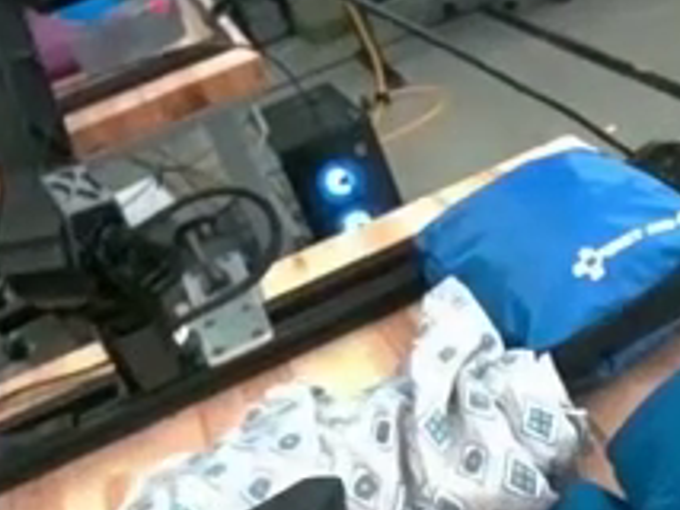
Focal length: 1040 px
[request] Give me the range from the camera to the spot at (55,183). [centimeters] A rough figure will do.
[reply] 72 centimeters
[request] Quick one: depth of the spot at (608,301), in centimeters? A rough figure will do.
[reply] 57 centimeters
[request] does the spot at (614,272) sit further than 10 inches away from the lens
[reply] yep
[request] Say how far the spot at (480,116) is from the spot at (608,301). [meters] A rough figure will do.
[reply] 3.35 meters
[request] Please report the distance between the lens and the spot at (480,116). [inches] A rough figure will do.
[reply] 152 inches
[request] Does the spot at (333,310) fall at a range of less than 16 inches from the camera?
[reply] nope
